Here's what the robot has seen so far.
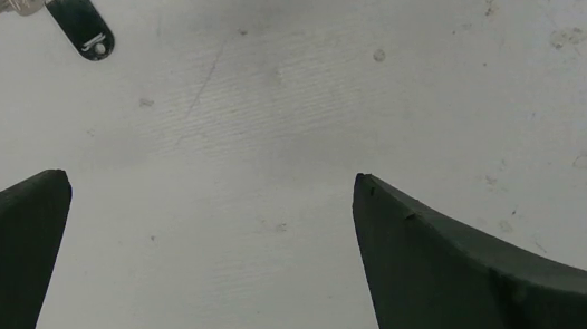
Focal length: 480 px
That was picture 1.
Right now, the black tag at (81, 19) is 6.4 inches from the gripper tips.
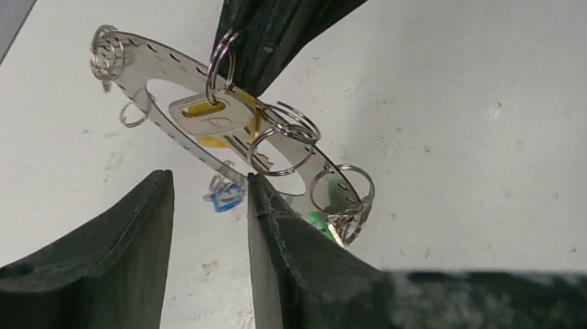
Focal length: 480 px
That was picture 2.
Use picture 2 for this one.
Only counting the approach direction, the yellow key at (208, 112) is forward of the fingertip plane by 0.8 inches.
